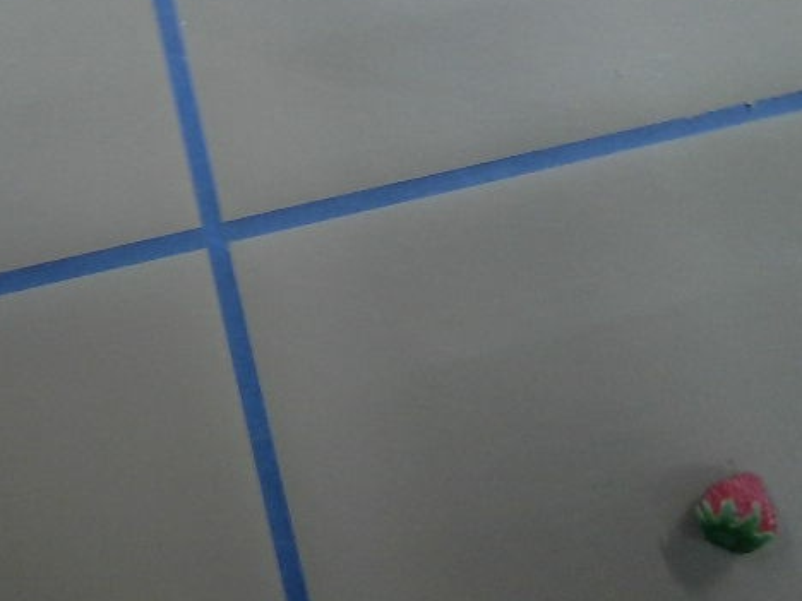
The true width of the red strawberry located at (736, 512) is 31 mm.
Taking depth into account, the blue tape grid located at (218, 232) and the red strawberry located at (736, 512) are 254 mm apart.
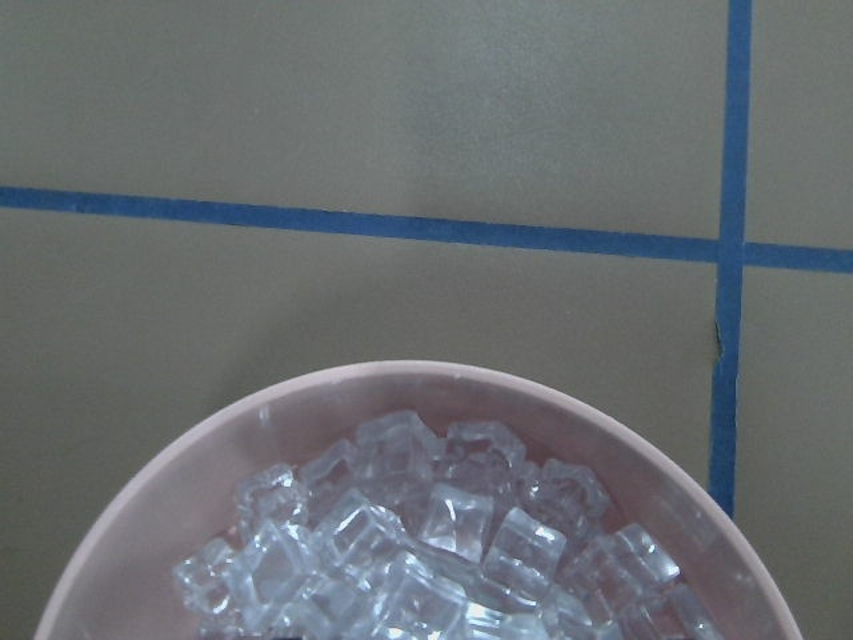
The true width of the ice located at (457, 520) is 19 mm.
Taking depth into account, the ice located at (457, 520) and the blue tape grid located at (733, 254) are 161 mm apart.
